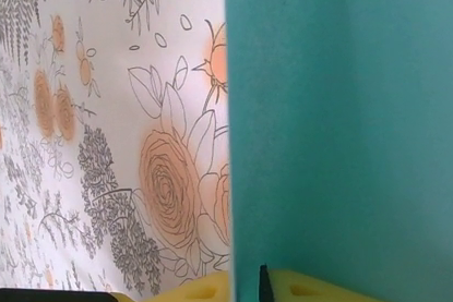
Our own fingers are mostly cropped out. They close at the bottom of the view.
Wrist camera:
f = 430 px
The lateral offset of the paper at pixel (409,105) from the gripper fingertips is 2.4 cm right.
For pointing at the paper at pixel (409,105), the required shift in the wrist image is up.
